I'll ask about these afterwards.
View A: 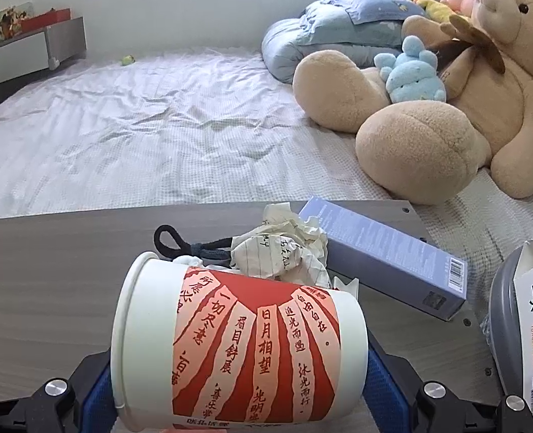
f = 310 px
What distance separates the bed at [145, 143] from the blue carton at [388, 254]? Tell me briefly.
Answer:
Around 533 mm.
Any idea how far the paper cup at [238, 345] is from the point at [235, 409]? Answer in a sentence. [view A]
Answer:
That's roughly 21 mm.
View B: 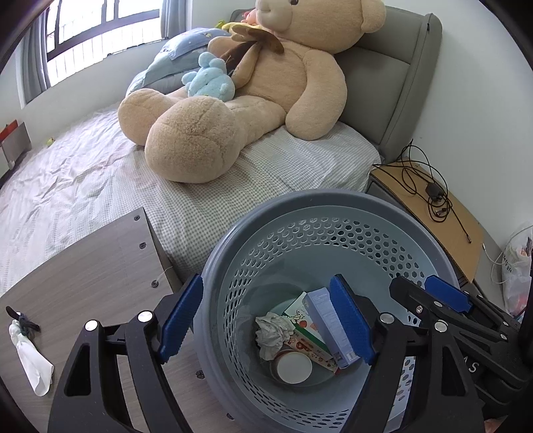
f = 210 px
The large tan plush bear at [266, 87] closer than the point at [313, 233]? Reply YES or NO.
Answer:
NO
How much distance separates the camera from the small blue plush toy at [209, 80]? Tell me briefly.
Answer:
About 494 mm from the camera.
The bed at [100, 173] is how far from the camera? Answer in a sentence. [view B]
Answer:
It's 441 mm away.
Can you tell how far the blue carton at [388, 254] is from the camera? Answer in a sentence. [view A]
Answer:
The camera is 222 mm from the blue carton at [388, 254].
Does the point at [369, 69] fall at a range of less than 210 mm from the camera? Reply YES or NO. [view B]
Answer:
NO
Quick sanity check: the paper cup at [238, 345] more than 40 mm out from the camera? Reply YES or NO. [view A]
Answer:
YES
